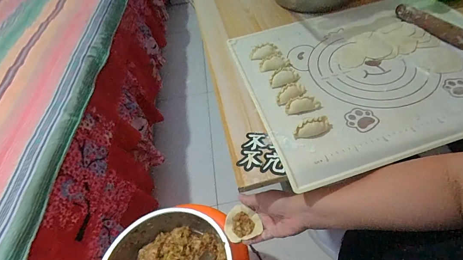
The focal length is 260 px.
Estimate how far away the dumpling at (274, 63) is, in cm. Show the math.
Edges: (259, 69), (288, 60)
Actual span ≈ 5.8 cm
Span in pixels = sqrt((288 - 259)^2 + (69 - 60)^2) = 30 px
Distance from the camera = focal length * actual span / span in pixels = 260 * 5.8 / 30 = 50.3 cm
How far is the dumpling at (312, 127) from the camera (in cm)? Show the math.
Edges: (293, 133), (331, 126)
Actual span ≈ 5.9 cm
Span in pixels = sqrt((331 - 293)^2 + (133 - 126)^2) = 39 px
Distance from the camera = focal length * actual span / span in pixels = 260 * 5.9 / 39 = 39.3 cm
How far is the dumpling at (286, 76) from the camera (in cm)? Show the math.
Edges: (269, 83), (297, 72)
Actual span ≈ 5.5 cm
Span in pixels = sqrt((297 - 269)^2 + (83 - 72)^2) = 30 px
Distance from the camera = focal length * actual span / span in pixels = 260 * 5.5 / 30 = 47.7 cm
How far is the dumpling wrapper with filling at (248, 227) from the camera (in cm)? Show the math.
Edges: (224, 226), (263, 226)
Actual span ≈ 6.6 cm
Span in pixels = 263 - 224 = 39 px
Distance from the camera = focal length * actual span / span in pixels = 260 * 6.6 / 39 = 44.0 cm
